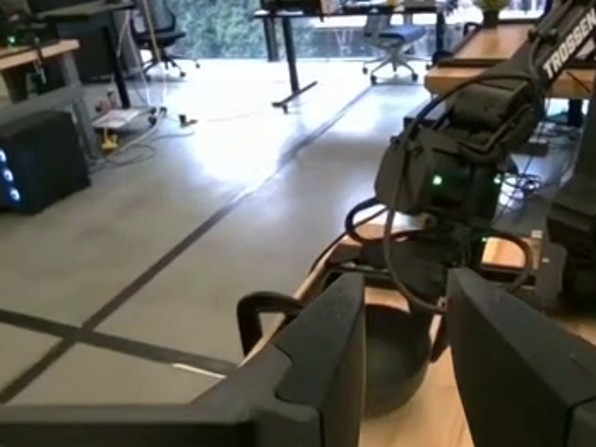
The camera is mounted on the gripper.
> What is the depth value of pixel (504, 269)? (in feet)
roughly 2.7 feet
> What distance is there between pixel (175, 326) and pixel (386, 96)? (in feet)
roughly 11.4 feet
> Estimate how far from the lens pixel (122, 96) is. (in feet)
roughly 17.5 feet
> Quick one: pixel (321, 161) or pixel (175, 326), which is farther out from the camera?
pixel (321, 161)
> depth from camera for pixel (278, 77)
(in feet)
roughly 18.8 feet
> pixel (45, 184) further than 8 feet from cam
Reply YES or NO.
YES
